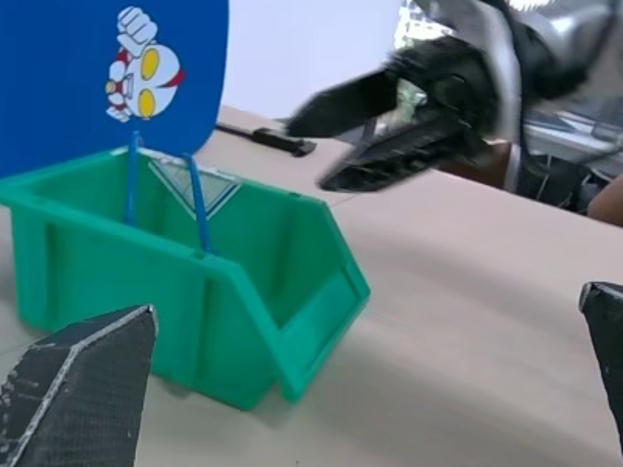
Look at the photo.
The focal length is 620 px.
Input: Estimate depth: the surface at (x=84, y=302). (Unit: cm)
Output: I'd say 29.4 cm.
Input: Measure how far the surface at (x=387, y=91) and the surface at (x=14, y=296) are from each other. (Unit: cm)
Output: Roughly 24.2 cm in a straight line.
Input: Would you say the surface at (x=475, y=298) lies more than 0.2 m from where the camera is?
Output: yes
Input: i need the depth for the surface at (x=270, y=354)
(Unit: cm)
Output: It's about 25.4 cm away.
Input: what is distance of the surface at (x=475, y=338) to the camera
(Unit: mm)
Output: Its depth is about 382 mm.
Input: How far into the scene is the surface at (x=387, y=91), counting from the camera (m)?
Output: The surface at (x=387, y=91) sits about 0.368 m away.
